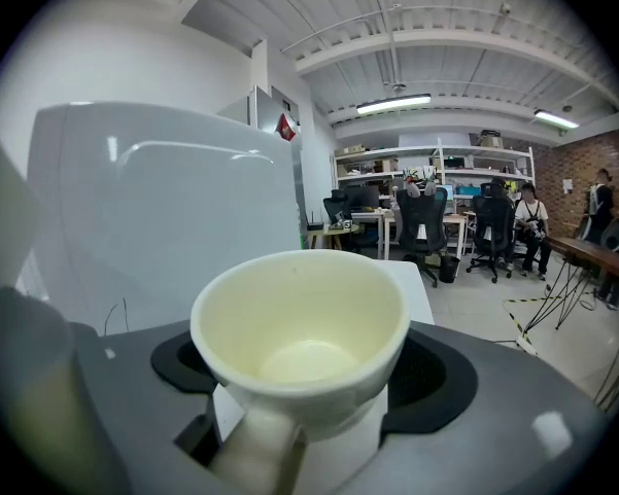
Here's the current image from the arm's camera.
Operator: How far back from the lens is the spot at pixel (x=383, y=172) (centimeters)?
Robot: 225.7
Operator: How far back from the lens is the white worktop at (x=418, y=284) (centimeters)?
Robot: 22.5
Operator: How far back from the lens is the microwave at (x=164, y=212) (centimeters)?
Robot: 8.7
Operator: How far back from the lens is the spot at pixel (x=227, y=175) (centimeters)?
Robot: 12.8
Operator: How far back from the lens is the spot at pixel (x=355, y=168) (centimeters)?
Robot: 259.5
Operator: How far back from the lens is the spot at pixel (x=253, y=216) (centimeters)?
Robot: 16.1
